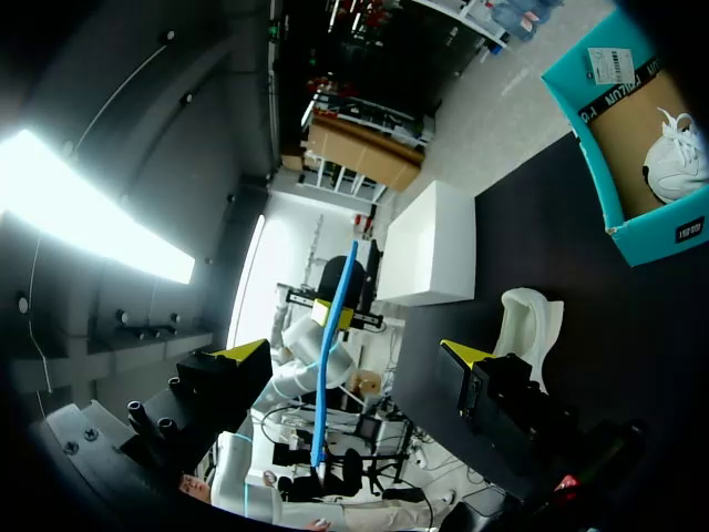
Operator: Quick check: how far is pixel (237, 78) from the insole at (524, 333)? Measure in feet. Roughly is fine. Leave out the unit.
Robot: 13
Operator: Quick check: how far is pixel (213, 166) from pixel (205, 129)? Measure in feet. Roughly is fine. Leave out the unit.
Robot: 3
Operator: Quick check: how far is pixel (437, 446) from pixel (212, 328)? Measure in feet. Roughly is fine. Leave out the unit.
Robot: 16
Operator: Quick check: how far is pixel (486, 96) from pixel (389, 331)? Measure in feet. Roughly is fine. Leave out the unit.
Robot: 10
